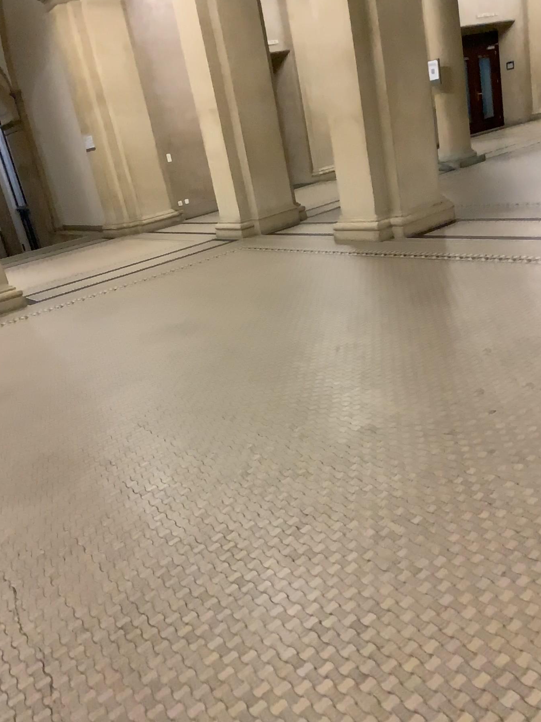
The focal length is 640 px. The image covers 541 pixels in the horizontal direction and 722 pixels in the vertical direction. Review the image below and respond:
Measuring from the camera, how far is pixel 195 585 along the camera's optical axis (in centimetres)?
212

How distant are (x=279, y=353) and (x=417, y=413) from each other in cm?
133

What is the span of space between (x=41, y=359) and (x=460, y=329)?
3113 mm

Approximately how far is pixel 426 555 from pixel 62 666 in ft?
3.79

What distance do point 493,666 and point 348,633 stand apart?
39 cm

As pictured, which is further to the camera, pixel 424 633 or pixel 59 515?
pixel 59 515

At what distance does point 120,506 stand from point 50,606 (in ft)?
1.89

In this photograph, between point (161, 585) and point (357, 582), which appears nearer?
point (357, 582)

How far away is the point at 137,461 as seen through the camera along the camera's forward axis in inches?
120

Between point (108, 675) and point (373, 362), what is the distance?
2279mm

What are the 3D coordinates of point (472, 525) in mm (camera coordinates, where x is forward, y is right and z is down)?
(2119, 669, 544)

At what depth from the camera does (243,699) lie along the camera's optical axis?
1656 mm

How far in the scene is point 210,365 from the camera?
411 cm

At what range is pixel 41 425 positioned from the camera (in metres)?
3.72

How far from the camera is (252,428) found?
3139 mm

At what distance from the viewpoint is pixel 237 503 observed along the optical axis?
253 cm

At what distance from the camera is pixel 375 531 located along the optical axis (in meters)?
2.19

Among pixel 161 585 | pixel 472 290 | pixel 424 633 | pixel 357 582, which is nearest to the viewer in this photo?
pixel 424 633

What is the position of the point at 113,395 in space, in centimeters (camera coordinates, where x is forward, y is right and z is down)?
(394, -97, 21)

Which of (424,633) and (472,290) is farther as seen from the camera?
(472,290)

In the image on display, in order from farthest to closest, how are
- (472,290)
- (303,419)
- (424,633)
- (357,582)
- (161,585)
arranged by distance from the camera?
(472,290) → (303,419) → (161,585) → (357,582) → (424,633)

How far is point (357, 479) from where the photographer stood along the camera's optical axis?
2.52 meters

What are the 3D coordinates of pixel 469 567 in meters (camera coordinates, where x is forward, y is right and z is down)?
(1.94, 0.60, 0.63)
